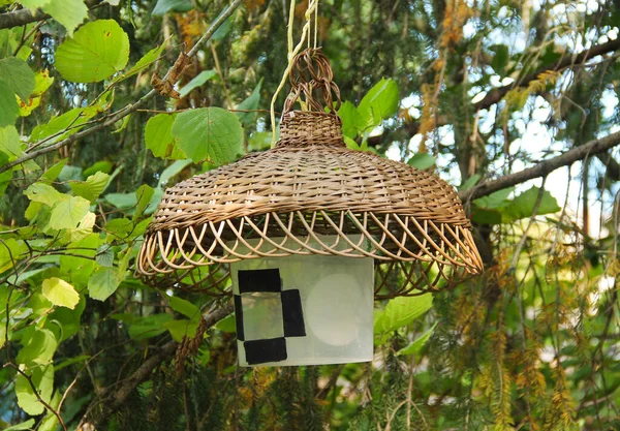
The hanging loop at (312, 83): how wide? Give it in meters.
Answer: My estimate is 0.051 meters.
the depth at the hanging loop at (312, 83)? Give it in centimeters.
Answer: 141.1 centimeters from the camera.
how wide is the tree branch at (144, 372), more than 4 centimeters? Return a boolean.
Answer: False
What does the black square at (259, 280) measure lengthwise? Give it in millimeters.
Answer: around 49 millimeters
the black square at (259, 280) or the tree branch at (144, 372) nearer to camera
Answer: The black square is closer.
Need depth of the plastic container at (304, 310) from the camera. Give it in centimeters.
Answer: That's 137.7 centimeters.
